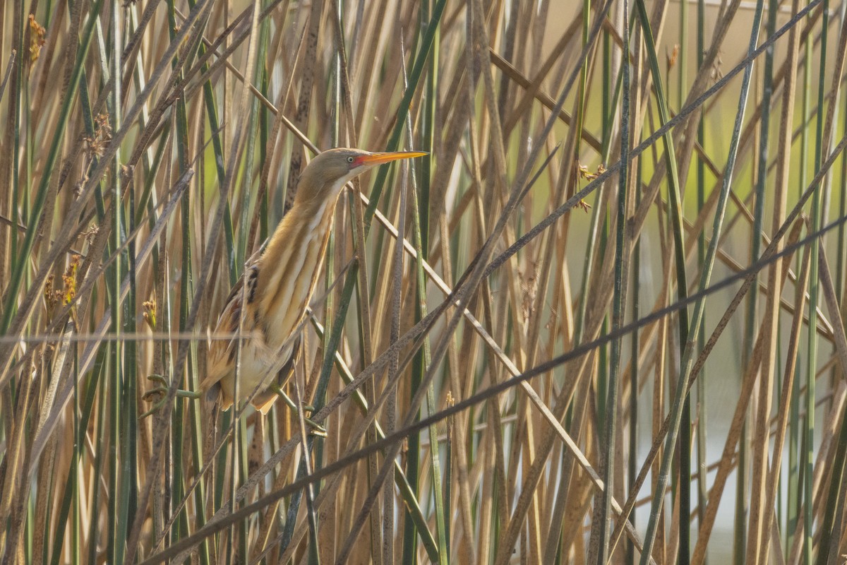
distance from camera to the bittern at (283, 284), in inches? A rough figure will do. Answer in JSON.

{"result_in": 36}

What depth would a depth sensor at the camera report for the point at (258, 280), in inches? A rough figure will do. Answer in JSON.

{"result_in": 36}

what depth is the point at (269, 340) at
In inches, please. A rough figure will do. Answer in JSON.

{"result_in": 36}

